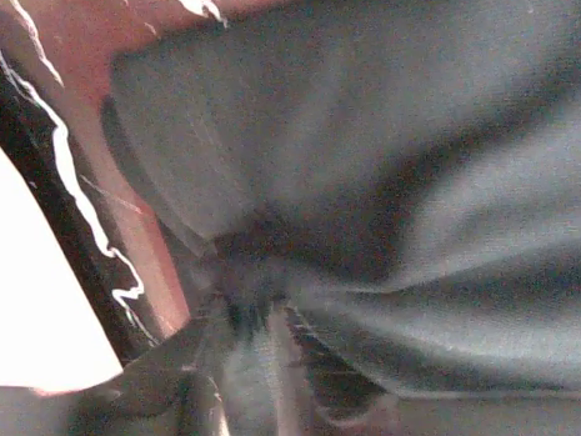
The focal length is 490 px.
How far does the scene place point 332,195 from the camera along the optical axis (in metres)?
0.132

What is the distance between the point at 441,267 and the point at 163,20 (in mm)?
96

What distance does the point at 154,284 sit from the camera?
176mm

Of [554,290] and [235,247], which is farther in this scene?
[235,247]

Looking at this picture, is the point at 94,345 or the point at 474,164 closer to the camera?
the point at 474,164

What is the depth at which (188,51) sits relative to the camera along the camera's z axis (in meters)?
0.124

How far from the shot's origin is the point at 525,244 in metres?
0.123

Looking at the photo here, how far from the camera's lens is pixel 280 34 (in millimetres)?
115

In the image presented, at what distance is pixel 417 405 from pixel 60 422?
0.081 ft

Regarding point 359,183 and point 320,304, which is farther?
point 320,304

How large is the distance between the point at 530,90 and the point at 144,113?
0.097 m

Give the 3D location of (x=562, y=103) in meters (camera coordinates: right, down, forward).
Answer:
(0.055, -0.023, 0.103)

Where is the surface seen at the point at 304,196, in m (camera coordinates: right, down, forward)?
(0.004, -0.006, 0.135)

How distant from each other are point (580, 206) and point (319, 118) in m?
0.063

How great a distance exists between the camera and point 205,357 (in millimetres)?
93

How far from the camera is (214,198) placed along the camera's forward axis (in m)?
0.146

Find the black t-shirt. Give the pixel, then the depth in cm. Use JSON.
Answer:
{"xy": [454, 191], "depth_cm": 11.6}

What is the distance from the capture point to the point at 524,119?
106 millimetres
